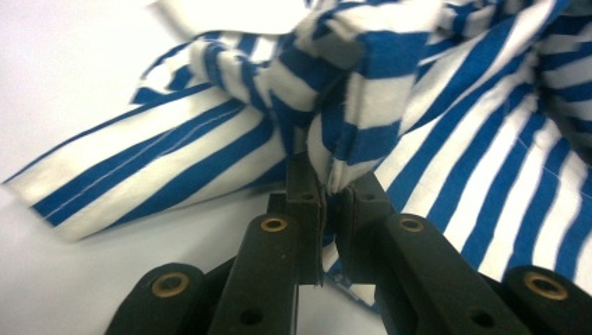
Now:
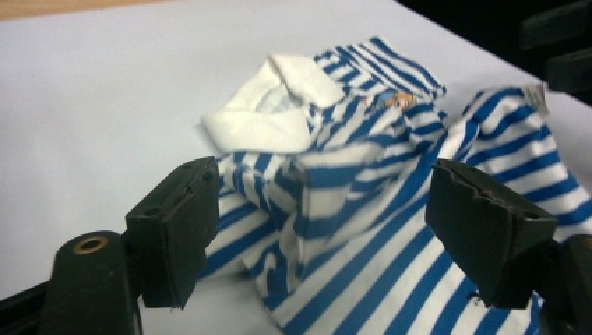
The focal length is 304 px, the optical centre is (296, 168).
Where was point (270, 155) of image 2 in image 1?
[256, 37]
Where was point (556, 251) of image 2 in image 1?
on the gripper
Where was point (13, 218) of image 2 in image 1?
out of view
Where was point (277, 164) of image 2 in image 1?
[267, 49]
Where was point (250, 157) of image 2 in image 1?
[228, 37]
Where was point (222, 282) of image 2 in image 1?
[200, 204]
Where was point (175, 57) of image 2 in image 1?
out of view
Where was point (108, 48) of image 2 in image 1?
out of view
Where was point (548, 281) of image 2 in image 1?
on the gripper
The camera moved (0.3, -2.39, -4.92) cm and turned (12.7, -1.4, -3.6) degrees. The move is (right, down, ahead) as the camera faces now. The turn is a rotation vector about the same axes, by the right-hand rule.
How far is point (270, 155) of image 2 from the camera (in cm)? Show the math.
Match in image 1: (256, 37)
Lens distortion: small
Without the rotation = (256, 37) rotated by (-12.7, 1.4, 3.6) degrees = (272, 109)
Parallax in y = 109 - 155 = -46 px
Pixels from centre = 109 - 168 = -59 px
Depth = (focal length * move down - pixels from centre * move ahead) / parallax = (304 * (-2.39) - (-59) * (-4.92)) / (-46) = (-726.56 - 290.28) / (-46) = -1016.84 / (-46) = 22.1 cm
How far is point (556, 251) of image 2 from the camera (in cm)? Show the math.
Match in image 1: it moves with the camera, so can't triangulate
Depth: about 6.4 cm
